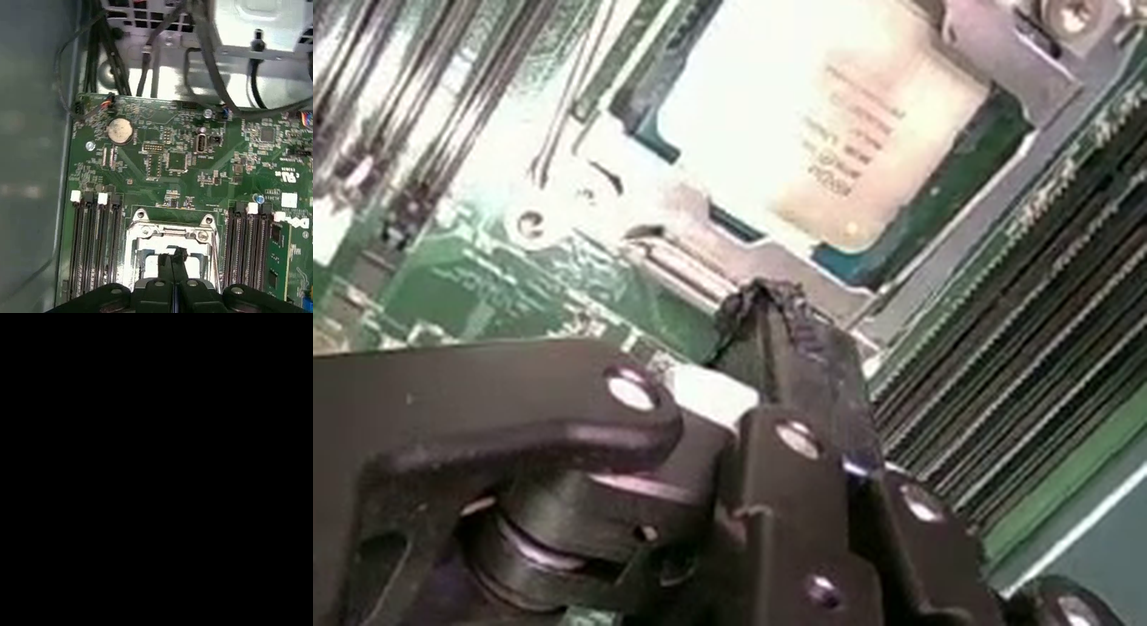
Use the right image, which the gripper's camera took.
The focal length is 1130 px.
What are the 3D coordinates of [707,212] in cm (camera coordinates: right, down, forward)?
(-0.4, -1.7, 19.7)

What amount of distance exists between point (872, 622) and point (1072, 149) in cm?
12.5

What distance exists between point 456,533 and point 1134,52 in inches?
5.48

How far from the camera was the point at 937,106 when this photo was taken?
187 mm

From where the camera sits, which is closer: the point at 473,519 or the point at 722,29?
the point at 473,519

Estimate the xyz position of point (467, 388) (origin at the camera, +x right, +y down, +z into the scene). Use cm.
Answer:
(-2.4, 0.7, 10.3)

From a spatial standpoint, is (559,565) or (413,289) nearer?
(559,565)

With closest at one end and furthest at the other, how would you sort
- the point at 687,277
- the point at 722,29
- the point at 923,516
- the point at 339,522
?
the point at 339,522 → the point at 923,516 → the point at 722,29 → the point at 687,277

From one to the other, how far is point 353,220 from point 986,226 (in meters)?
0.109

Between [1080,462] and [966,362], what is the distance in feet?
0.109

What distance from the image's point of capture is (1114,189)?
0.200 metres

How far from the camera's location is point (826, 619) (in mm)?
91

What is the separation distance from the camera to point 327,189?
0.190 metres

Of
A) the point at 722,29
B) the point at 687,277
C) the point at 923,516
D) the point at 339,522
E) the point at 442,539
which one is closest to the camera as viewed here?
the point at 339,522

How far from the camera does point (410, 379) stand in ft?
0.328

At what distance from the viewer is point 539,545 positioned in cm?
11.3

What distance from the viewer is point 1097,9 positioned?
0.184m

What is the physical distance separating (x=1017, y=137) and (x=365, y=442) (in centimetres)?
13.9

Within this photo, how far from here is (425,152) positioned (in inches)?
7.76

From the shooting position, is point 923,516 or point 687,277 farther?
point 687,277

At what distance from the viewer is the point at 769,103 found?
0.187 metres

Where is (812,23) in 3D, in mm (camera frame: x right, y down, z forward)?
(13, -45, 182)

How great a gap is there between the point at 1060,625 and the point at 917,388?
0.100 meters
